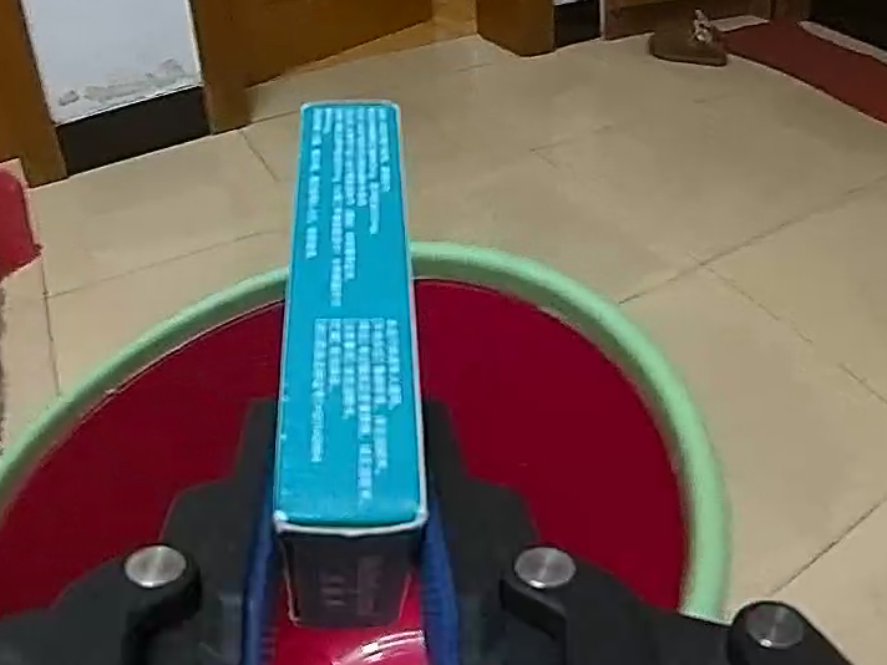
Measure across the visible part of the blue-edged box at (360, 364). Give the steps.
Actual span ≈ 1.9 cm
Opposite edges: (282, 364), (416, 364)
Span in the image = 416 − 282 = 134 px
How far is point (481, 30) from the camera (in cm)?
217.5
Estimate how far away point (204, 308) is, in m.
0.30
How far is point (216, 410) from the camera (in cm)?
31.2
